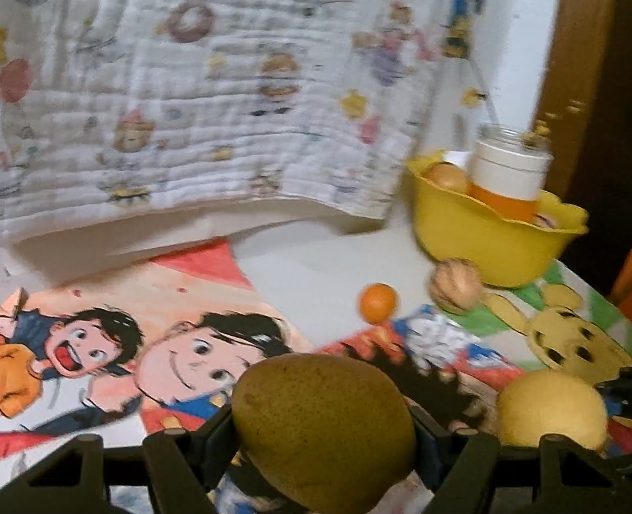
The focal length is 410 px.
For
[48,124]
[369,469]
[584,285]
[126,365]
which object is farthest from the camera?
[584,285]

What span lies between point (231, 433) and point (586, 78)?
55.8 centimetres

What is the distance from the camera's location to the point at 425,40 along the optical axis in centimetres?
34.7

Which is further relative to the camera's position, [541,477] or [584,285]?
[584,285]

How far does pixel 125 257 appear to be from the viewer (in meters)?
0.328

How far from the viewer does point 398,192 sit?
1.622ft

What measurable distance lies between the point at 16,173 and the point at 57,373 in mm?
142

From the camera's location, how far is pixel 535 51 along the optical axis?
45.2 cm

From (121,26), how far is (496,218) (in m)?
0.344

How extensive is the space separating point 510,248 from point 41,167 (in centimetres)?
39.6

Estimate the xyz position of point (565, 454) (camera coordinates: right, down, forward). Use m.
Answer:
(0.062, 0.046, 0.077)

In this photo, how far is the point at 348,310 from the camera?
352mm

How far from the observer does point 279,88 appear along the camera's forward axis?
1.044 ft

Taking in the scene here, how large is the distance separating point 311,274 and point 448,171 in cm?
18.5

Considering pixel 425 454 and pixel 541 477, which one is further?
pixel 425 454

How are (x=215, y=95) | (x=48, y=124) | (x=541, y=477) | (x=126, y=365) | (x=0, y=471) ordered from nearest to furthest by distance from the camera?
(x=541, y=477)
(x=0, y=471)
(x=48, y=124)
(x=126, y=365)
(x=215, y=95)

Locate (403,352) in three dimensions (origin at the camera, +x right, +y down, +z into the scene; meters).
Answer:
(0.070, 0.074, 0.308)

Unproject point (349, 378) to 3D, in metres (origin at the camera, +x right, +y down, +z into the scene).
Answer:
(0.010, 0.037, 0.120)

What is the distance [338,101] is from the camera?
34.6cm

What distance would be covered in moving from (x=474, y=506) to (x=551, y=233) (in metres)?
0.352

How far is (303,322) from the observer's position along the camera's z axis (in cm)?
33.1

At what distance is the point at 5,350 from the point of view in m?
0.238

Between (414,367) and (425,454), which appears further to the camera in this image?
(414,367)
